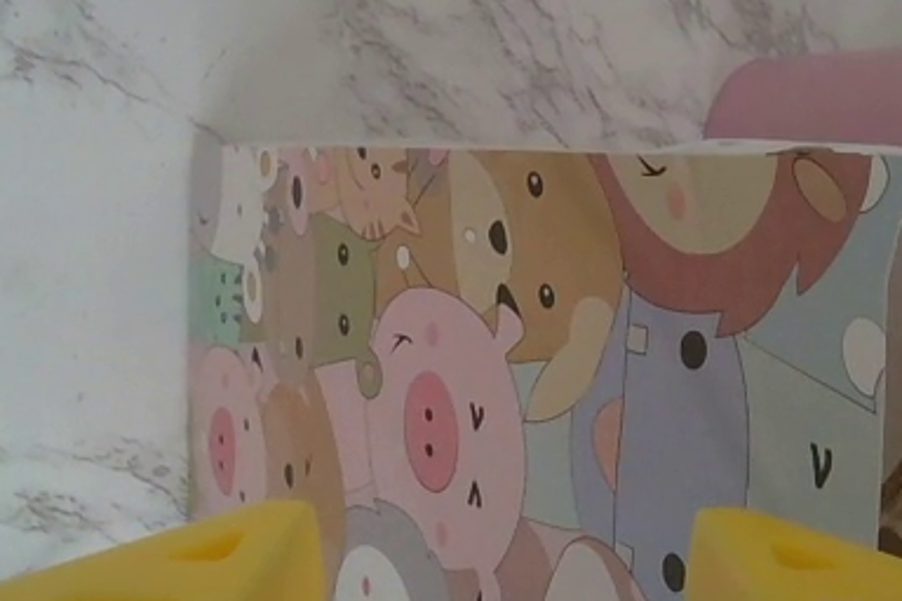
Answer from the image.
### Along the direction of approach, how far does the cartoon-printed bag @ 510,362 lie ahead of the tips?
78 millimeters along the approach axis.

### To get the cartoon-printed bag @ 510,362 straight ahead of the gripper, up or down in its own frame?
You'd move down.

